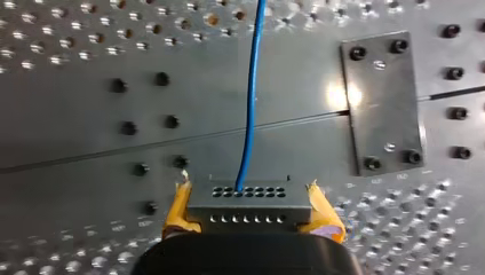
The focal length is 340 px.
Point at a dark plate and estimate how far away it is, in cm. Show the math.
Position in the image: (383, 103)
Edge pixels: (373, 36), (392, 171)
Span in the image = √((392 - 373)² + (171 - 36)²) = 136 px
Physical span ≈ 10.0 cm
Distance from the camera = focal length × physical span / span in the image = 340 × 10.0 / 136 = 25.0 cm
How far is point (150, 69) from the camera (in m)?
0.244
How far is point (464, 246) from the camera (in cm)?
27.6
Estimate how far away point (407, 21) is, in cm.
24.9
